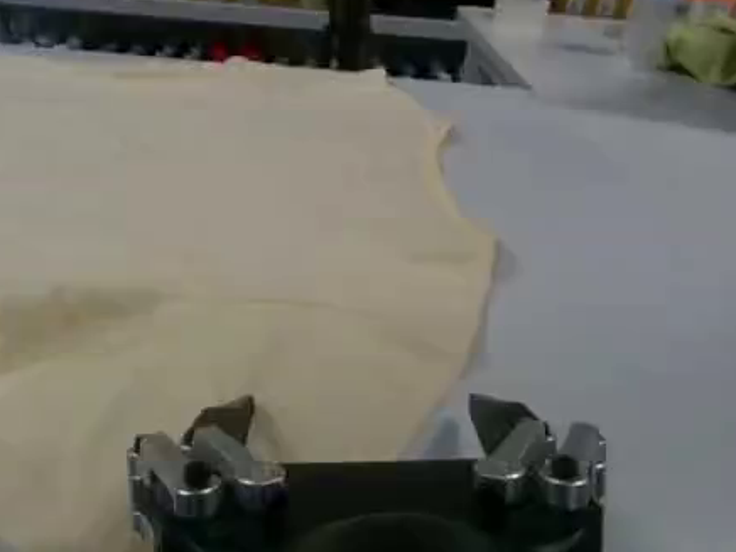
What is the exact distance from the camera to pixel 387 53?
1.41 metres

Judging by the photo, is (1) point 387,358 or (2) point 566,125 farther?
(2) point 566,125

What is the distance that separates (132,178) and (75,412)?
0.628ft

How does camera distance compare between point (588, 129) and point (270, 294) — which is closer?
point (270, 294)

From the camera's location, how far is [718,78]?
774mm

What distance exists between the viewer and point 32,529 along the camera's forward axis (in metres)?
0.16

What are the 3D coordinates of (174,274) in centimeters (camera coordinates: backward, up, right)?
(-27.6, 0.1, -9.7)

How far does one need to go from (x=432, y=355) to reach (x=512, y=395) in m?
0.04

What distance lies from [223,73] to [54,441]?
1.385ft

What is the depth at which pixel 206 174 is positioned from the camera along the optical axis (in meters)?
0.36

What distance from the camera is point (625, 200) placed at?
413 millimetres

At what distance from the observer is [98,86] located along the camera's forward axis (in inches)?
18.24

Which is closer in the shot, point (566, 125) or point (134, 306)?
point (134, 306)

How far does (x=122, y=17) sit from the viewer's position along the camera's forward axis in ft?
4.35

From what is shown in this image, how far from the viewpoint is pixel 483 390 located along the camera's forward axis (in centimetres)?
23.9

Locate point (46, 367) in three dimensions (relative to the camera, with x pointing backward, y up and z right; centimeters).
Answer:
(-21.6, -3.6, -12.8)

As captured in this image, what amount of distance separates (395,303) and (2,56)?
1.499 feet
